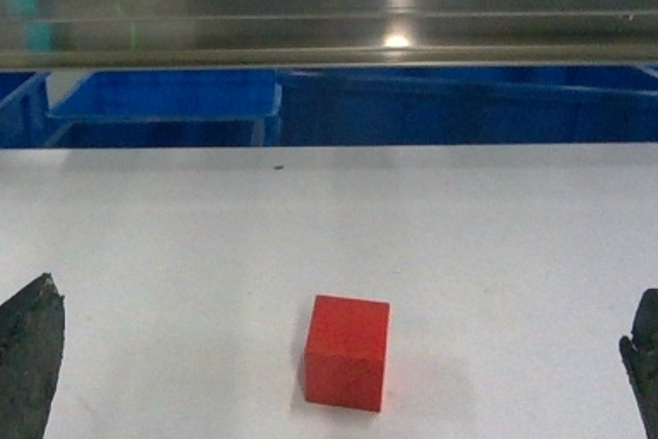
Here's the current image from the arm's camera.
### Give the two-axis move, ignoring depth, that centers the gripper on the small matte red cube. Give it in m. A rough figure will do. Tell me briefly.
Approximately 0.02 m right and 0.16 m down.

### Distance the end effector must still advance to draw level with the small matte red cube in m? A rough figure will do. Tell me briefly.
0.14 m or so.

